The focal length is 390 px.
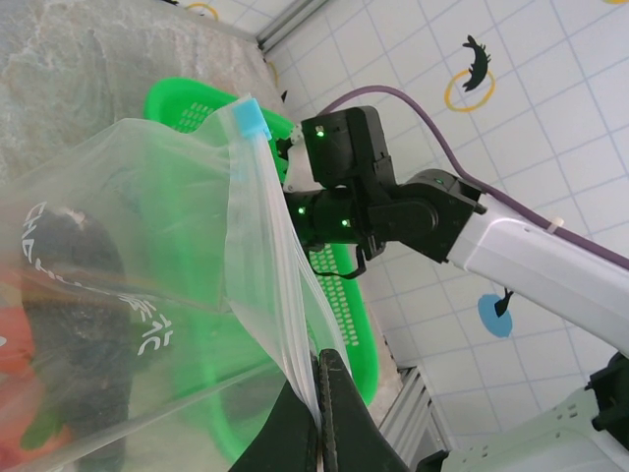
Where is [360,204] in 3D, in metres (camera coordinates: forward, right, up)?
(0.346, 0.042, 0.030)

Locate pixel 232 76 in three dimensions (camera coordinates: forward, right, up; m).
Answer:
(0.628, -0.133, 0.265)

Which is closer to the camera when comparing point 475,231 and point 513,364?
point 475,231

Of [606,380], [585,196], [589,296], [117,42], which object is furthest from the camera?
[585,196]

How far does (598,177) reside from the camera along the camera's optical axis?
1.891 feet

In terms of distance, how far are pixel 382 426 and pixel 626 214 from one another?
49.3cm

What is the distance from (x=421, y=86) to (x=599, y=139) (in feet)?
0.94

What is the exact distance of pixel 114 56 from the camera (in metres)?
0.45

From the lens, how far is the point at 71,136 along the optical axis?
0.37m

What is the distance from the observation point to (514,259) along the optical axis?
301 mm

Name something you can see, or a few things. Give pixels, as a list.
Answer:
- zipper (252,119)
- zip-top bag (148,246)

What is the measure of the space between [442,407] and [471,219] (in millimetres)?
607

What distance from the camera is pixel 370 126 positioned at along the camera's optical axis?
329mm

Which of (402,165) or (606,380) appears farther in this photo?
(402,165)

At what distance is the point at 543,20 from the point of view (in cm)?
57.1

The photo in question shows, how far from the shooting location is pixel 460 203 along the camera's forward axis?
299mm

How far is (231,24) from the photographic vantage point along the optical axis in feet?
2.33

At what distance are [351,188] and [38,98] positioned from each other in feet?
1.01
